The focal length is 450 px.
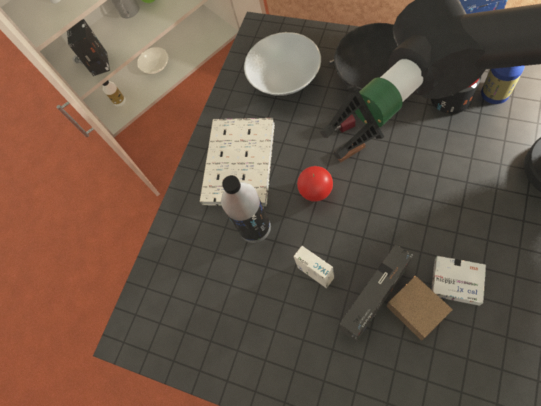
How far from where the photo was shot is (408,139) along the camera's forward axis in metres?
0.994

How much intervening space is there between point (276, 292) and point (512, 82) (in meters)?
0.645

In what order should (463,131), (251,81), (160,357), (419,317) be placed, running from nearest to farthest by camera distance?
(419,317) < (160,357) < (463,131) < (251,81)

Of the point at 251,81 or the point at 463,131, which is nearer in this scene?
the point at 463,131

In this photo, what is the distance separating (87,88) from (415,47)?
1.359 m

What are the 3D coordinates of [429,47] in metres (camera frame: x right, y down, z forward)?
(0.233, -0.228, 0.660)

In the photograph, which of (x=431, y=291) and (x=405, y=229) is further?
(x=405, y=229)

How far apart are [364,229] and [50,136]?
1.586m

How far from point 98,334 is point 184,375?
0.838 meters

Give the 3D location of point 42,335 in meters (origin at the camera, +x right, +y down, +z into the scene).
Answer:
(-0.809, 0.470, 1.607)

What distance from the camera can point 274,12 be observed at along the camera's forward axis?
1.399 metres

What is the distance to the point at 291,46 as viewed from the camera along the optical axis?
112.0cm

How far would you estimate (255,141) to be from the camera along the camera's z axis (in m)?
1.031

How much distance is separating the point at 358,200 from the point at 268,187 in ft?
0.653

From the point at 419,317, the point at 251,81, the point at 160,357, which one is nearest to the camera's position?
the point at 419,317

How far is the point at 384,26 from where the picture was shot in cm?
105.5

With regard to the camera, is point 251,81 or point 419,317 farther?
point 251,81

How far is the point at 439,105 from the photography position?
0.991 metres

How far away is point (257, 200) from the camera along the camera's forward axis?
0.829m

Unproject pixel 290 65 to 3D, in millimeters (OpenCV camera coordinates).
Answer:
(50, -340, 1122)

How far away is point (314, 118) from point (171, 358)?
0.606 m

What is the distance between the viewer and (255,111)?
1.089 metres

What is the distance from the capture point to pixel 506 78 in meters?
0.915
